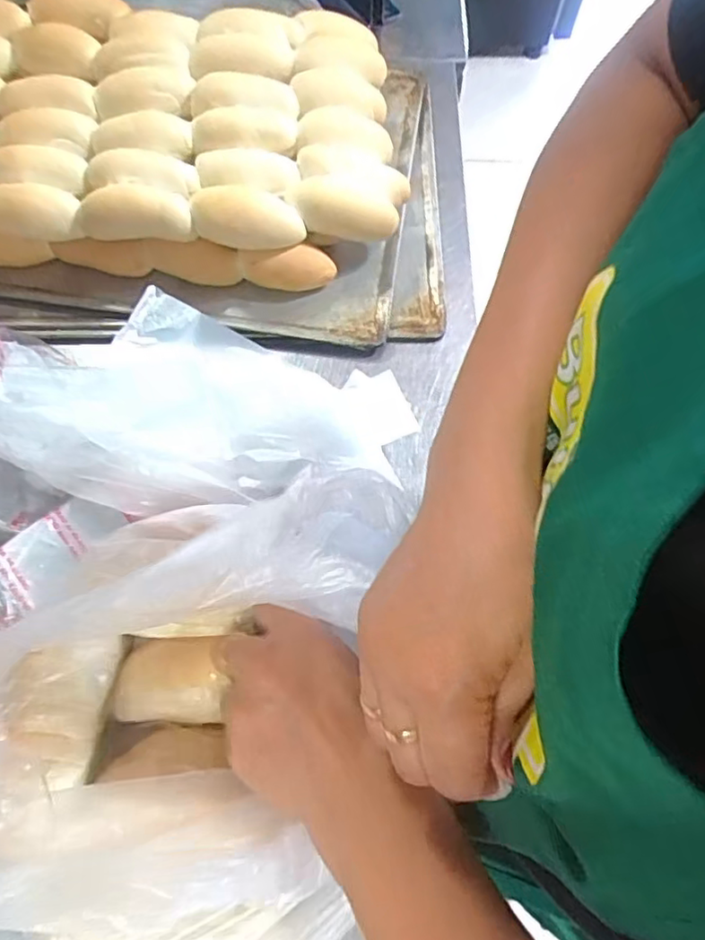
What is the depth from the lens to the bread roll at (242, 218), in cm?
48.3
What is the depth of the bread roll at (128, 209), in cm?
48.2
